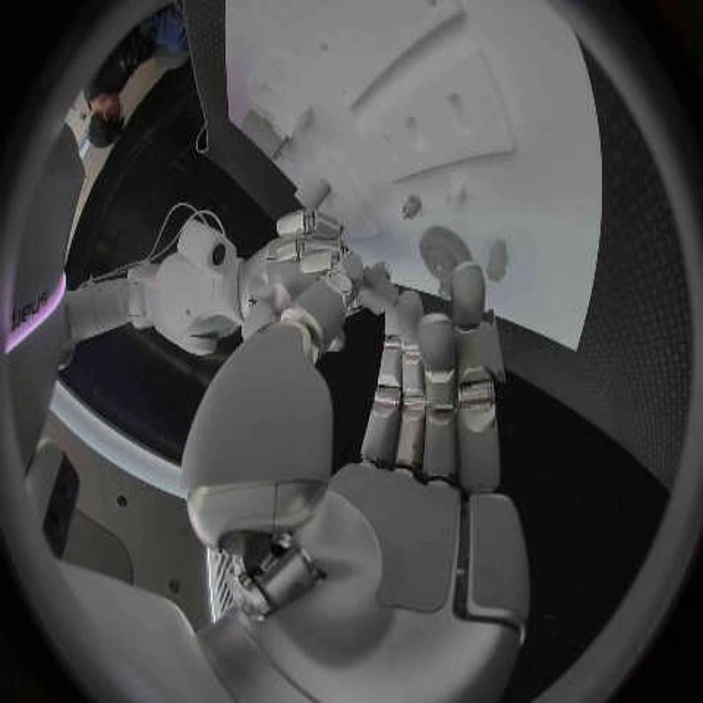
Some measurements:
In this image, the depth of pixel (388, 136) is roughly 11.8 centimetres.
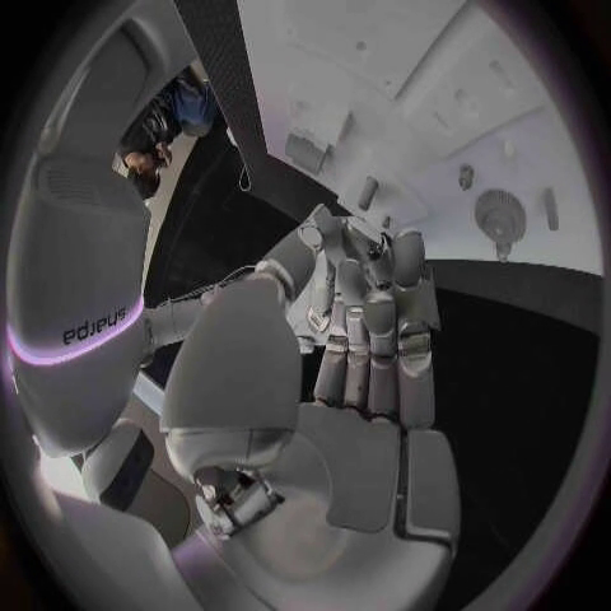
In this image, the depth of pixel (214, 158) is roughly 100.5 centimetres.
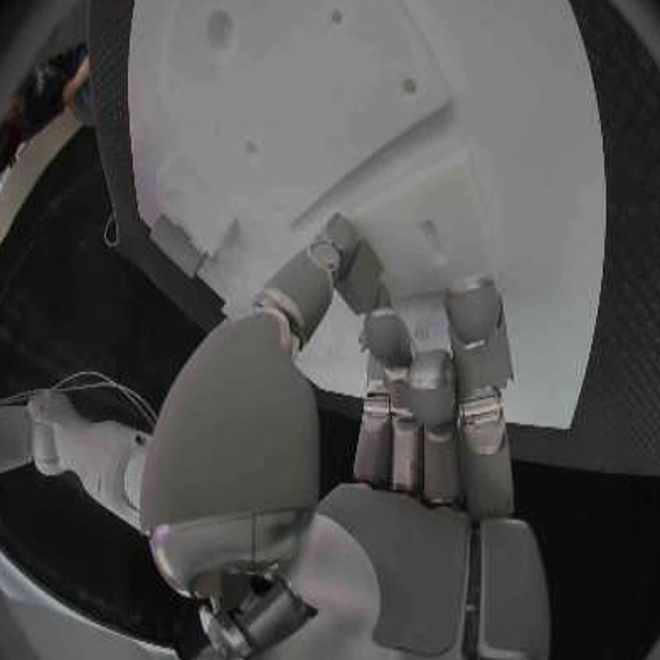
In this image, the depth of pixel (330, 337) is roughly 23.6 centimetres.
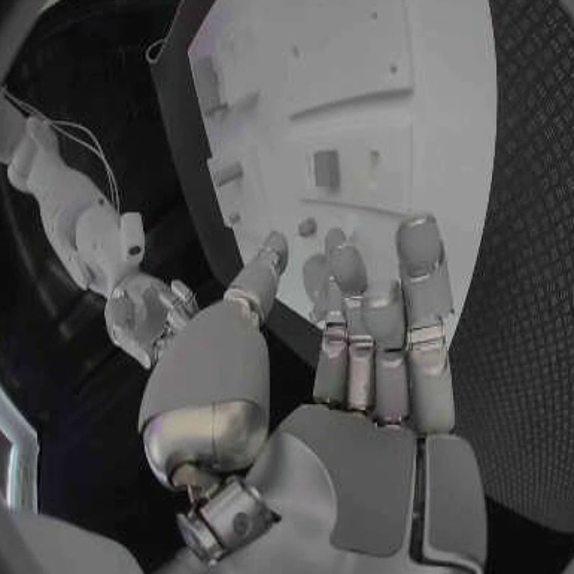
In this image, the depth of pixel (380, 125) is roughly 10.6 centimetres.
